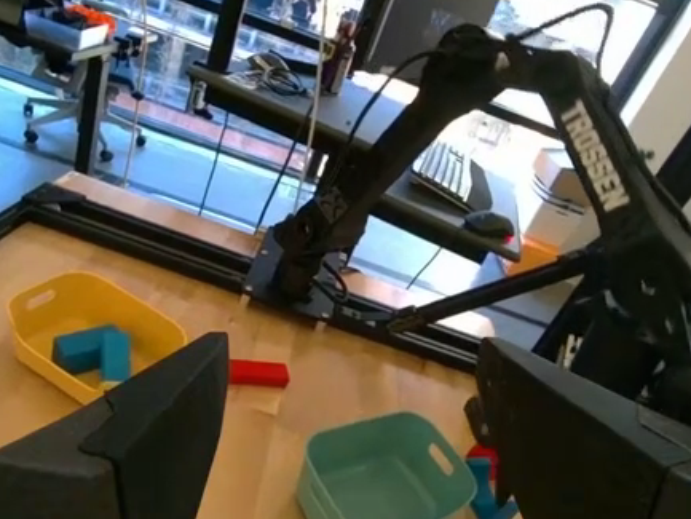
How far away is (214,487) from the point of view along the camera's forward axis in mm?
436

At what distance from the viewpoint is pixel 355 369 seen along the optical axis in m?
0.644

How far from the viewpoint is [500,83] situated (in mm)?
493

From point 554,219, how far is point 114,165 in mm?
2511

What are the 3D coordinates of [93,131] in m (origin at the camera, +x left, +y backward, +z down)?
(1.090, -2.155, -0.552)

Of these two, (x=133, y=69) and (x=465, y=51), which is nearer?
(x=465, y=51)

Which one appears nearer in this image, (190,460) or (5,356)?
(190,460)

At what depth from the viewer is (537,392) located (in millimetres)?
84

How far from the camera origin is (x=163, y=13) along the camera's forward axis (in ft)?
9.969

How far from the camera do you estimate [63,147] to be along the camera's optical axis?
270.0cm

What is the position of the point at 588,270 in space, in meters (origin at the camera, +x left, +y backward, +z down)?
(-0.292, -0.646, 0.014)

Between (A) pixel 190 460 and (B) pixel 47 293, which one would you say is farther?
(B) pixel 47 293

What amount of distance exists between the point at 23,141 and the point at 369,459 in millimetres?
2840

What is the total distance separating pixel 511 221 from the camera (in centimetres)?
109.5

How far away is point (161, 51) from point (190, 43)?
18.9 centimetres

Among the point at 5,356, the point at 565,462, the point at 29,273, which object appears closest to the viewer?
the point at 565,462

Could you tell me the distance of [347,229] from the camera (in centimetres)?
64.8

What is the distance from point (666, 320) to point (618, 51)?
10.783ft

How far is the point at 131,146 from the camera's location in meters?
2.722

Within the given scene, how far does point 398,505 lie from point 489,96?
1.298 feet

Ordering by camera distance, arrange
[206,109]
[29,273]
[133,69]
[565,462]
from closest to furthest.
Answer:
[565,462], [29,273], [206,109], [133,69]

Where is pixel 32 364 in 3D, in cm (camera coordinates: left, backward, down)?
(28.3, -44.3, 9.5)

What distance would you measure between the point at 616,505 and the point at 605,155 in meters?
0.441
